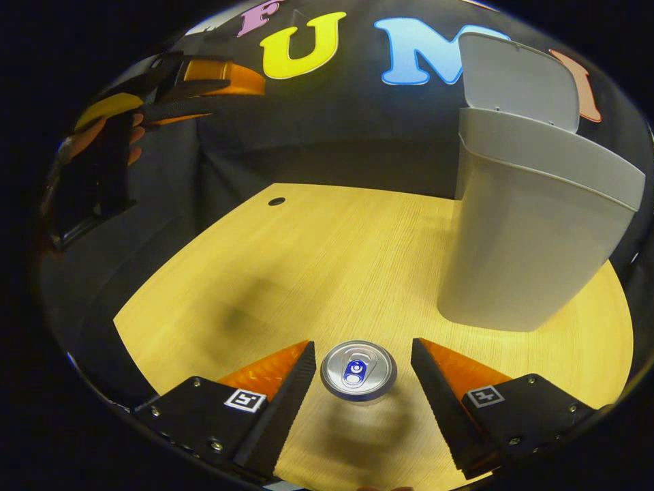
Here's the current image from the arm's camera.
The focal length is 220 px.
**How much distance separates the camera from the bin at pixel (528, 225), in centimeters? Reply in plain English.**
As far as I can tell, the bin at pixel (528, 225) is 12.7 cm from the camera.

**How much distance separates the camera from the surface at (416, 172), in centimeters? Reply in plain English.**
As far as I can tell, the surface at (416, 172) is 50.5 cm from the camera.

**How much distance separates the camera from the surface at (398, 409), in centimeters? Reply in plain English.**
As far as I can tell, the surface at (398, 409) is 18.3 cm from the camera.

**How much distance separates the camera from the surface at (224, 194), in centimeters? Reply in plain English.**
As far as I can tell, the surface at (224, 194) is 82.8 cm from the camera.

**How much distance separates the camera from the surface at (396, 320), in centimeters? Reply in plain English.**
As far as I can tell, the surface at (396, 320) is 29.2 cm from the camera.

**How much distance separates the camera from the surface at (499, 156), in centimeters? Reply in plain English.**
As far as I can tell, the surface at (499, 156) is 11.3 cm from the camera.

